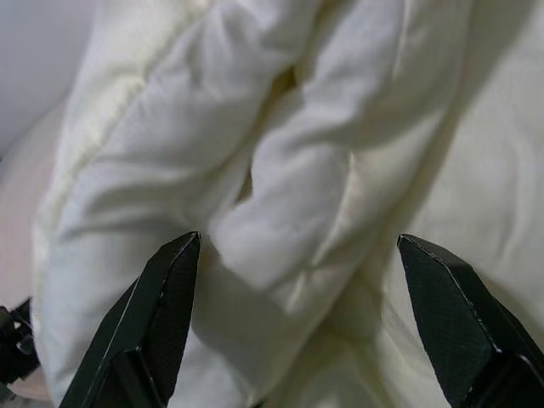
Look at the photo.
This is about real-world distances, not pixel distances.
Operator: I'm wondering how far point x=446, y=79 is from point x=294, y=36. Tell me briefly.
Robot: roughly 5.1 cm
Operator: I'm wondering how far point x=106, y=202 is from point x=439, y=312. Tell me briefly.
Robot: roughly 9.4 cm
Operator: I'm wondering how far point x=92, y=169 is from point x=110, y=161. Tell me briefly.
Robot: roughly 0.6 cm
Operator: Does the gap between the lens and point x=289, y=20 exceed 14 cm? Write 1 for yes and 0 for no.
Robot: 0
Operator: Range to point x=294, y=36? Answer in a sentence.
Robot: It's roughly 9.2 cm from the lens.
